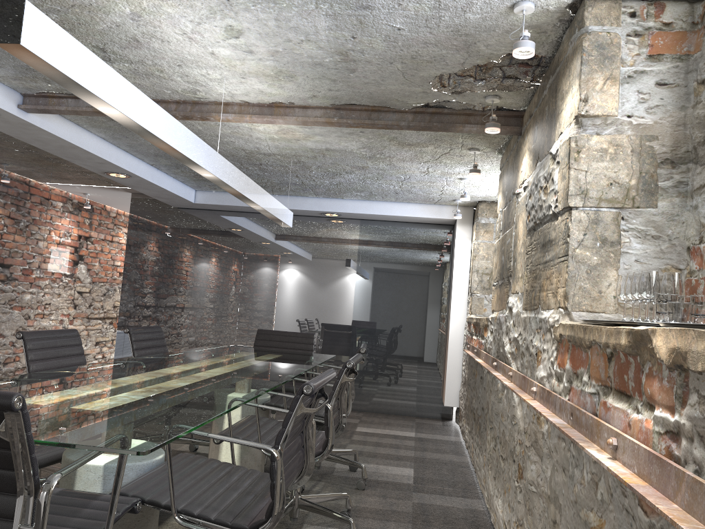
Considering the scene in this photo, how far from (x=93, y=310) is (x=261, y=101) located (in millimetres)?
3823

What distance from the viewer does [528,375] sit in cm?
247

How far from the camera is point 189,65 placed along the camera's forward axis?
291 cm

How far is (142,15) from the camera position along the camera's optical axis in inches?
95.4

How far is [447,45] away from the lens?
2.47 meters

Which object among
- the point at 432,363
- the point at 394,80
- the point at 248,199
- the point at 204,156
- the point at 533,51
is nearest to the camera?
the point at 533,51

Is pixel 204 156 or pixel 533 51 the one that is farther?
pixel 204 156

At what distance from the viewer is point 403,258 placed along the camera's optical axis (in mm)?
6422

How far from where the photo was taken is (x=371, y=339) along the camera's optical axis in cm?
639

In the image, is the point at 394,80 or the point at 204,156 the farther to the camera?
the point at 394,80

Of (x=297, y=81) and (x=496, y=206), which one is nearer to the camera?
(x=297, y=81)

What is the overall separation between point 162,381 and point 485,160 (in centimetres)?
272

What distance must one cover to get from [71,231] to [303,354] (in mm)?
2850

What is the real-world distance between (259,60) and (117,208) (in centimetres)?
431

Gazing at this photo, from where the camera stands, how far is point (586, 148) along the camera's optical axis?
198cm

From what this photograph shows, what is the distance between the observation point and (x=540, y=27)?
2263 mm

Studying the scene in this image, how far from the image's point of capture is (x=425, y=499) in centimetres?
351

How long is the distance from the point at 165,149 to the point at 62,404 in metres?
1.07

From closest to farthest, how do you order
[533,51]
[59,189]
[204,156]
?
[533,51]
[204,156]
[59,189]

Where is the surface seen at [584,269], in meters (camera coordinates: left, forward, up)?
(-0.75, 1.97, -0.02)

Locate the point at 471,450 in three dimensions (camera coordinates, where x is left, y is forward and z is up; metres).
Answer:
(-0.86, 4.40, -1.34)

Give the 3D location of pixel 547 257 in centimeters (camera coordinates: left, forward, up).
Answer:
(-73, 229, 3)

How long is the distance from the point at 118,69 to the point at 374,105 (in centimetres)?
131
